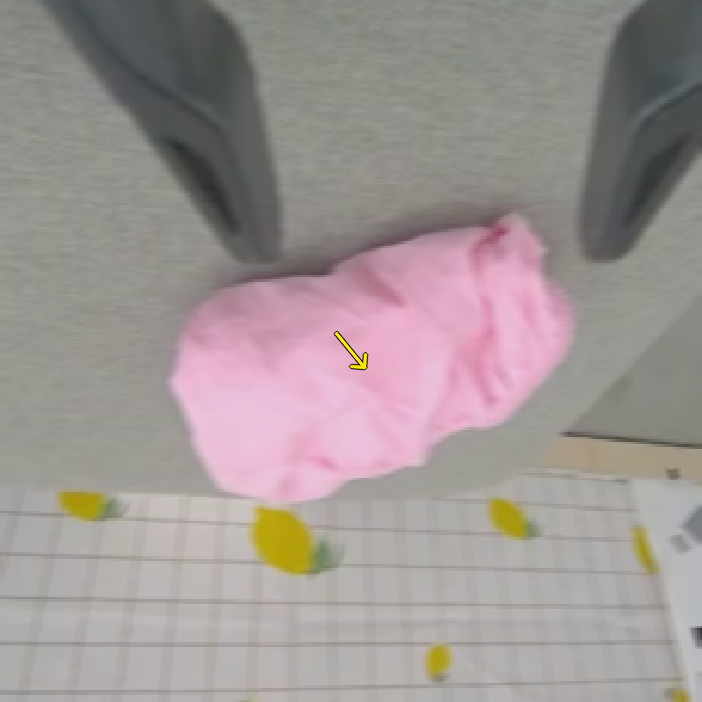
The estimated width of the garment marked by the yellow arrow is 9.4 cm.
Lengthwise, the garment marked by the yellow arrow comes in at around 16.2 cm.
